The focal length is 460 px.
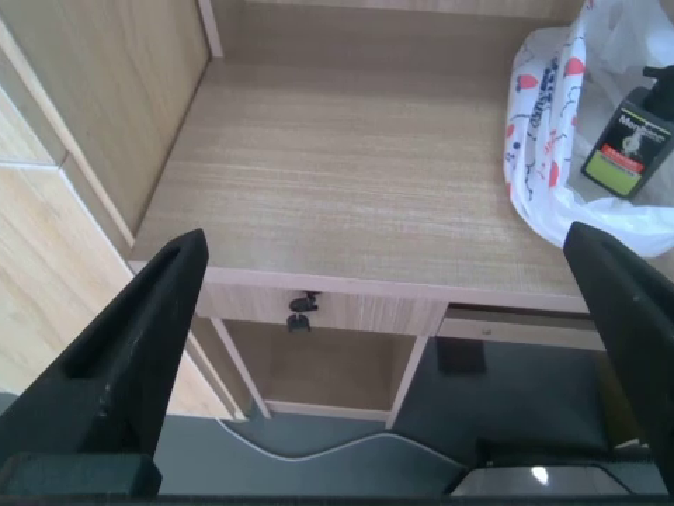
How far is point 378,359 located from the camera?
0.962 meters

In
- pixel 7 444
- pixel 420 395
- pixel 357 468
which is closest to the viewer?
pixel 7 444

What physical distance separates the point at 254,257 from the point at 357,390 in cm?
58.0

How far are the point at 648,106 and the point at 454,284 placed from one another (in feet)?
0.766

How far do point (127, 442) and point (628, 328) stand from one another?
10.5 cm

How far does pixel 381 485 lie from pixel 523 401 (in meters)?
0.364

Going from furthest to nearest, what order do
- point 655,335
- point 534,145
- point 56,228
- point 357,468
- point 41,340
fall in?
point 357,468
point 41,340
point 534,145
point 56,228
point 655,335

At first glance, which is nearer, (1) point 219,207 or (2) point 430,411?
(1) point 219,207

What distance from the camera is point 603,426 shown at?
3.254 feet

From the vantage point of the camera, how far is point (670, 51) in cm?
47.4

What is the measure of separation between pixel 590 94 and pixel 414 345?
37.2cm

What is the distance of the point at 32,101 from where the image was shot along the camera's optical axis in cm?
30.8

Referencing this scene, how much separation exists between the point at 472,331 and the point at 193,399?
559mm

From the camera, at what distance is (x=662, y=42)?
0.479 meters

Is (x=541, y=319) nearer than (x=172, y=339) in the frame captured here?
No

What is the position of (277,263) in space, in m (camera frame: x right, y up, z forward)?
(-0.054, -0.010, 0.423)

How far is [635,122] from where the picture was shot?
0.421m

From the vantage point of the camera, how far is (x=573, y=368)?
1065 mm

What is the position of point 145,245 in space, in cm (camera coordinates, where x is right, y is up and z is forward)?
(-17.8, 0.7, 43.4)

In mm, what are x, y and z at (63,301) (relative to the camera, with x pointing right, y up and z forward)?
(-311, -55, 531)

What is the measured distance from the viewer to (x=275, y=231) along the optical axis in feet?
1.456

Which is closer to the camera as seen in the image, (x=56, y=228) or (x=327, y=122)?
(x=56, y=228)

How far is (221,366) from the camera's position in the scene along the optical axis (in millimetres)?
753
